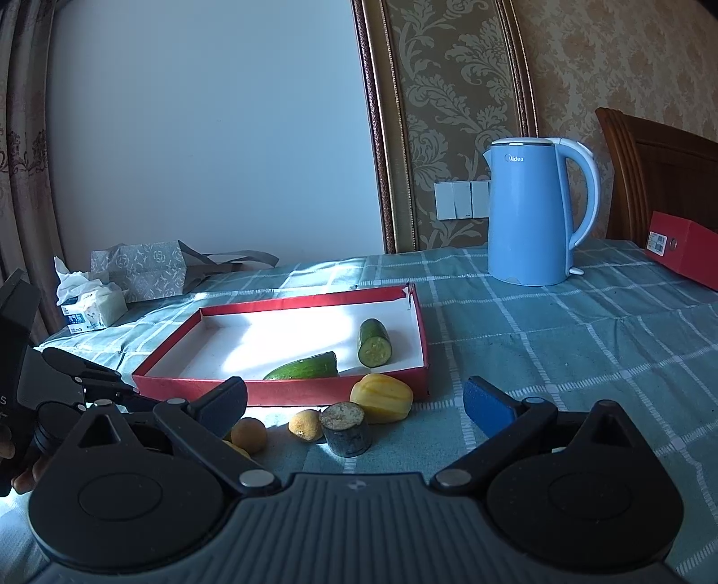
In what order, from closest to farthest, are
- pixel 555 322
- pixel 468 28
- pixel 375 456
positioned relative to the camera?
1. pixel 375 456
2. pixel 555 322
3. pixel 468 28

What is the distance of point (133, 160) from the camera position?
0.841 m

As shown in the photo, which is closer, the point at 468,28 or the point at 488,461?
the point at 488,461

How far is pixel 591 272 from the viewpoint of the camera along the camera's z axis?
49.2cm

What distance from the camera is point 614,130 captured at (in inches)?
23.95

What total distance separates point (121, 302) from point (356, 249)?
0.589 meters

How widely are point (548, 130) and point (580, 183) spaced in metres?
0.167

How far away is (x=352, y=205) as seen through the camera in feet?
2.715

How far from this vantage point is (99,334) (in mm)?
514

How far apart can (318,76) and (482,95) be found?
1.346 feet

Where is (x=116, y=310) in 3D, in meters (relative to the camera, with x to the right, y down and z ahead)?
(-0.506, 0.024, 0.581)

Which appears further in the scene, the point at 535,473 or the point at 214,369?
the point at 214,369

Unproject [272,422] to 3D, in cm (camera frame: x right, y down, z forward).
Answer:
(-7.4, 11.1, 28.0)

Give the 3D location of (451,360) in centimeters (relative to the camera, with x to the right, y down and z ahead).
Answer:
(9.9, 6.4, 33.3)

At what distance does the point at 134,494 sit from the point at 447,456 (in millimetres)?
223

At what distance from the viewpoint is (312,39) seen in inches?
26.76

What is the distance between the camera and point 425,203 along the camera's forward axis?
0.757 m

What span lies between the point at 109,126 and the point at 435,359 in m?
1.214

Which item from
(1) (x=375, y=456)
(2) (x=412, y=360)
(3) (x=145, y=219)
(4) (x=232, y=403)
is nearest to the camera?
(4) (x=232, y=403)

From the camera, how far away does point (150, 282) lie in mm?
635

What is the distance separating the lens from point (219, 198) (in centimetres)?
86.6

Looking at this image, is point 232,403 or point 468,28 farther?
point 468,28

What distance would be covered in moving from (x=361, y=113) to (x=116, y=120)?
82.9 cm
